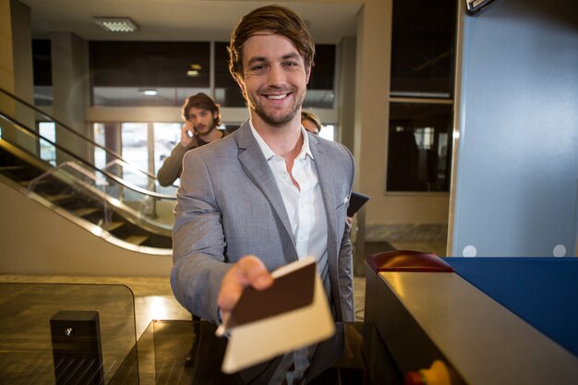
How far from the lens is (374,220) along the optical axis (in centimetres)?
711

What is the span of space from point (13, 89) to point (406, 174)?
6.73 m

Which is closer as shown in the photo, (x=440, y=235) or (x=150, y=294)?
(x=150, y=294)

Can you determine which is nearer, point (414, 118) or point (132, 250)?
point (132, 250)

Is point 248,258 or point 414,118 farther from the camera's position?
point 414,118

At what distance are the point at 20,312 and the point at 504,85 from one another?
8.79ft

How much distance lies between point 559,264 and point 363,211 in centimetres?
382

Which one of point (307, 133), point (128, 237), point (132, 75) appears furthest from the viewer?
point (132, 75)

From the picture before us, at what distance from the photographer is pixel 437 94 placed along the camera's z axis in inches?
275

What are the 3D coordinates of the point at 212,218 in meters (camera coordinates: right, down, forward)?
(-0.22, 0.08, 1.18)

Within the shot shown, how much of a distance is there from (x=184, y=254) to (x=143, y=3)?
6.58 metres

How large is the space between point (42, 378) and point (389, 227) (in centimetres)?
623

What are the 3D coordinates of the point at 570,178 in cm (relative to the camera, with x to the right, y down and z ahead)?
(144, -7, 204)

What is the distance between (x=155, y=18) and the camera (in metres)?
7.19

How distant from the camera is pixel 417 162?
723 cm

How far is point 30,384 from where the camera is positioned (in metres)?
1.54

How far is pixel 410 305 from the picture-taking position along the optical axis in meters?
0.88

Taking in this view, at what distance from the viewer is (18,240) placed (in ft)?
15.9

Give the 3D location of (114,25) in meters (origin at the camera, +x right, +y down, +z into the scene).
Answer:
(-3.27, -3.12, 7.44)

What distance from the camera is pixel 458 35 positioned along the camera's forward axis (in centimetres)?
197

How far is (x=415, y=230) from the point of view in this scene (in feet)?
23.5

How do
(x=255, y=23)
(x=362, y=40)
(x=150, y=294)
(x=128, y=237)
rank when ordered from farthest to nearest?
(x=362, y=40) → (x=128, y=237) → (x=150, y=294) → (x=255, y=23)

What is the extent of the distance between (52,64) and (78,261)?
17.4ft
